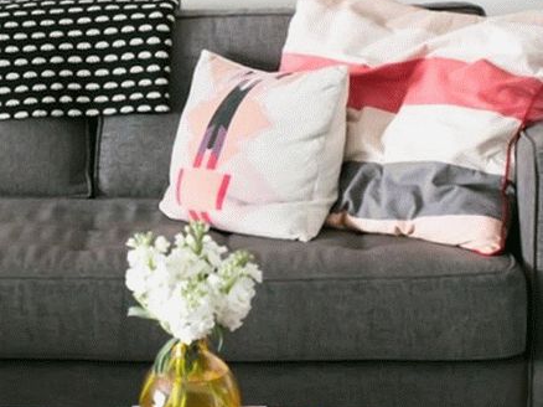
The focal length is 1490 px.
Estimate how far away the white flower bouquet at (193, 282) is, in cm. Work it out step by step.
Edge pixels: (125, 280), (262, 280)
Physical size ≈ 17.1 cm
Apparent size = 262 - 125 = 137 px
Depth = focal length × physical size / apparent size = 1490 × 17.1 / 137 = 186.0 cm
